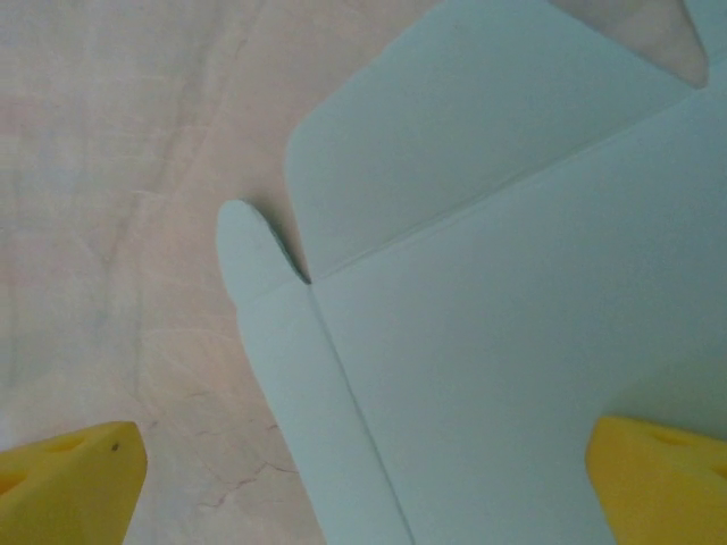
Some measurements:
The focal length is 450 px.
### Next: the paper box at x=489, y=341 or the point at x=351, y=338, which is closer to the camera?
The paper box at x=489, y=341 is closest.

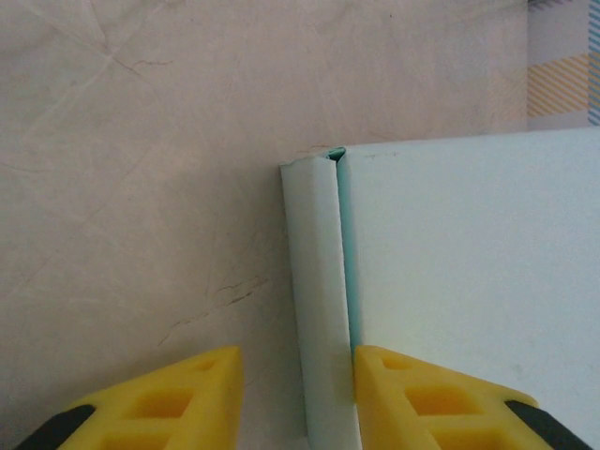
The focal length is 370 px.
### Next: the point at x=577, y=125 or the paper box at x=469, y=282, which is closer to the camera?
The paper box at x=469, y=282 is closest.

